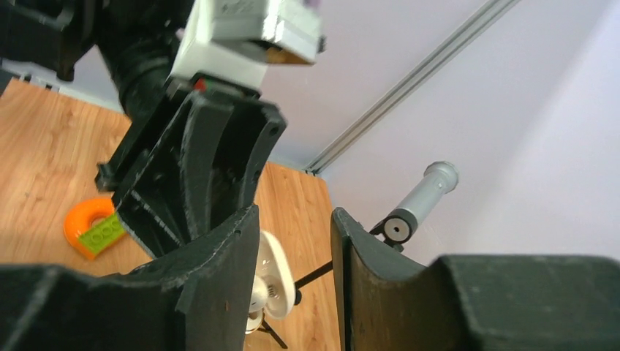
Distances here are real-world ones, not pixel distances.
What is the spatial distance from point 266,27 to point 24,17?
151 millimetres

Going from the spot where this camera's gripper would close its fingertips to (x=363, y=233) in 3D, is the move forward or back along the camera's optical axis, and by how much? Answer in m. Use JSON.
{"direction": "back", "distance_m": 0.044}

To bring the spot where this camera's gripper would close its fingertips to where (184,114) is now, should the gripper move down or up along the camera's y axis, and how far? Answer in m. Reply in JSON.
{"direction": "up", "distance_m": 0.047}

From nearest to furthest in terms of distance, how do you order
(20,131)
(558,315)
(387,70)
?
(558,315) → (20,131) → (387,70)

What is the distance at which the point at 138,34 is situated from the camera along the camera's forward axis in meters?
0.202

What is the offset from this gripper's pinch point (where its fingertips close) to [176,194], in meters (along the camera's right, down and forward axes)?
(-0.069, -0.006, 0.031)

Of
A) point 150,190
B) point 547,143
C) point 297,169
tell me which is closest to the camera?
point 150,190

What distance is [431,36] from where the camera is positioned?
2.240 feet

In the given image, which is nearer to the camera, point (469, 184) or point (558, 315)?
point (558, 315)

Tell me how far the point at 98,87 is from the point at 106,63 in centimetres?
51.0

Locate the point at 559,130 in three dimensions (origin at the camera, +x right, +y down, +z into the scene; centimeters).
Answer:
(41.6, -7.1, 51.1)

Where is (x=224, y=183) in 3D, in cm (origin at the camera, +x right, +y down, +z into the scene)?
(-5.3, 0.7, 20.4)

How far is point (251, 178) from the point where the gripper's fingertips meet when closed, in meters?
0.061

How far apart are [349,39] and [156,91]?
0.566m

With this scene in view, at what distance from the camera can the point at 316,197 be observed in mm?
858

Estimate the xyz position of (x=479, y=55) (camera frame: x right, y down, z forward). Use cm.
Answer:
(36.0, -24.7, 65.0)

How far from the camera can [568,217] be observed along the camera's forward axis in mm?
475

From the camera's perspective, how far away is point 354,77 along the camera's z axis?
73.1 centimetres

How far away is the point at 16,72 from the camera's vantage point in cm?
54.4

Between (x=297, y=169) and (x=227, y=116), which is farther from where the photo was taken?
(x=297, y=169)

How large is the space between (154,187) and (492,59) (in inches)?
26.87

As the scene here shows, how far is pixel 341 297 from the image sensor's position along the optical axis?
9.6 cm

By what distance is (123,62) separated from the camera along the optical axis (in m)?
0.198

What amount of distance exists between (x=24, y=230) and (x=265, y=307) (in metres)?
0.414

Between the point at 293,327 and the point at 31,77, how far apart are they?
0.658 m

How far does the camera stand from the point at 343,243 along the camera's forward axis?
0.097 m

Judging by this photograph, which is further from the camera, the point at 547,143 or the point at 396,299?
the point at 547,143
